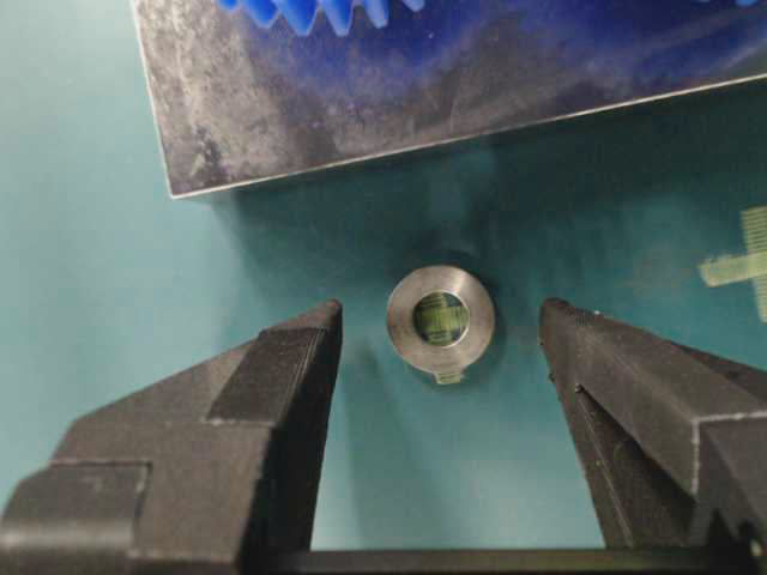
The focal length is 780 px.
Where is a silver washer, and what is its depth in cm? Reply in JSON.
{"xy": [446, 362], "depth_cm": 17.6}
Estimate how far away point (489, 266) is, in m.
0.176
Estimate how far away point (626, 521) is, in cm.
12.6
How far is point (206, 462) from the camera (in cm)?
8.3
